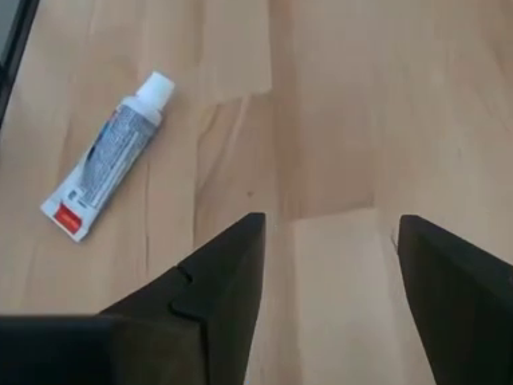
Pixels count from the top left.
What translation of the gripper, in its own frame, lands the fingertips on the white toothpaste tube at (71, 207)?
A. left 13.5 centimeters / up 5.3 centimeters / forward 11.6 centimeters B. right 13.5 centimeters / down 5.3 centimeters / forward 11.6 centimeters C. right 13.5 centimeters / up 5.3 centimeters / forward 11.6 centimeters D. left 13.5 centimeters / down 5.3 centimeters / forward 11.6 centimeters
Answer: D. left 13.5 centimeters / down 5.3 centimeters / forward 11.6 centimeters
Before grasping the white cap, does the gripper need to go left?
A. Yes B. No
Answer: A. Yes
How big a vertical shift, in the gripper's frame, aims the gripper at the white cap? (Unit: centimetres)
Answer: Up 0.3 centimeters
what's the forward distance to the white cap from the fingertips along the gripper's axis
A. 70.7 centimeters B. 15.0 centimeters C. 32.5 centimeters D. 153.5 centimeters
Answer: B. 15.0 centimeters
